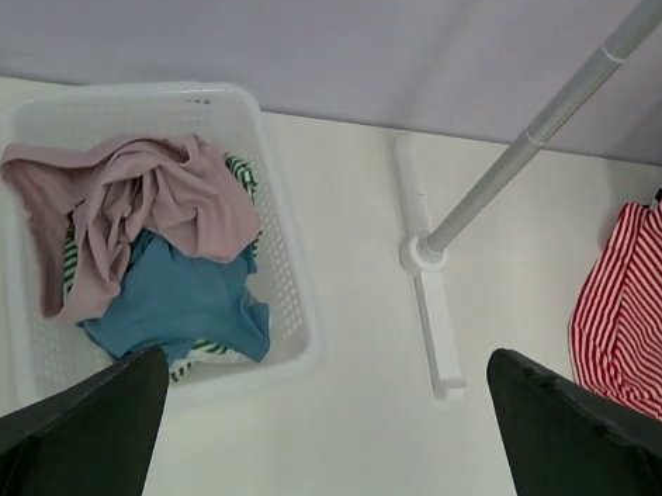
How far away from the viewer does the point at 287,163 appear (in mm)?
729

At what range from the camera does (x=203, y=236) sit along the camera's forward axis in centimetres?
52.4

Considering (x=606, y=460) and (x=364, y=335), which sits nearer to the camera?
(x=606, y=460)

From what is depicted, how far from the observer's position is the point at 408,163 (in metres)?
0.76

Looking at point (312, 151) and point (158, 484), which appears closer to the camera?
point (158, 484)

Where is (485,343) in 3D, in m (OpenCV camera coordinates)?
(0.191, 0.118, 0.668)

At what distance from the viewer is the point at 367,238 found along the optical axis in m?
0.70

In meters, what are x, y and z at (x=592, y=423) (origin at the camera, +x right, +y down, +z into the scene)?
(0.044, 0.029, 0.088)

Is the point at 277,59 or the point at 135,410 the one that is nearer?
the point at 135,410

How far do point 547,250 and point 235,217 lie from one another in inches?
17.48

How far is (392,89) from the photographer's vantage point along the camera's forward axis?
29.07 inches

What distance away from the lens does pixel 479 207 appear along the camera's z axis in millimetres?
580

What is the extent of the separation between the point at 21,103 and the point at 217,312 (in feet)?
0.95

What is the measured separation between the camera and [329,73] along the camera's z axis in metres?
0.71

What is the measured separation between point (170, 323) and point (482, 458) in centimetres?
37.2

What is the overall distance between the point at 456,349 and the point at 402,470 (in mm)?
153

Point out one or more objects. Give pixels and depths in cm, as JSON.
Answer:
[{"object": "crumpled pink garment", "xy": [142, 200], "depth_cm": 49.5}, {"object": "white basket", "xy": [283, 228], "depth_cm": 56.6}]

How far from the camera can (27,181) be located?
1.659ft
